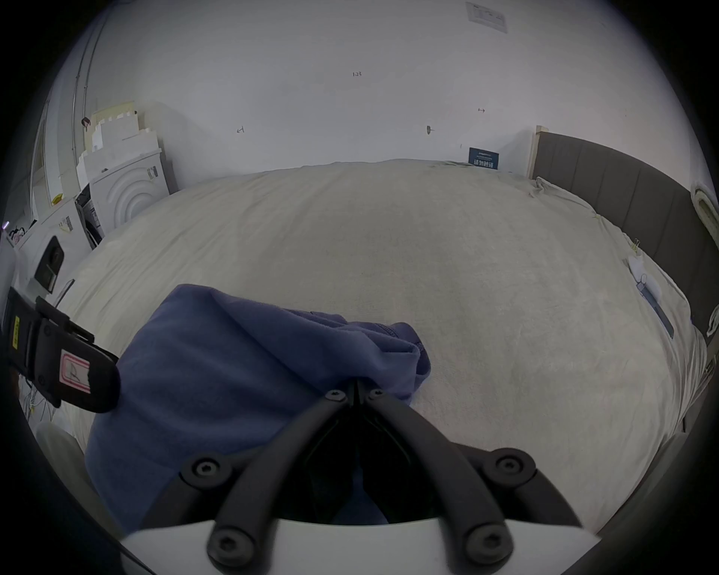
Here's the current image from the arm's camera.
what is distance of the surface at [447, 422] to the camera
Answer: 10.7 cm.
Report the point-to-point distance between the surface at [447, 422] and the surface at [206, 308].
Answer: 19.3 cm.
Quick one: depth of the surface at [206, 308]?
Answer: 14.2 cm.
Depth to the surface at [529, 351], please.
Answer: 13.7 cm.
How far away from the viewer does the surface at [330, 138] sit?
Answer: 87.6 cm.
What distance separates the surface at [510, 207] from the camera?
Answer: 37.9 cm.
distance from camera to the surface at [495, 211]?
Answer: 35.1 cm.
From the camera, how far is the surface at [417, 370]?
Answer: 13.1 cm.
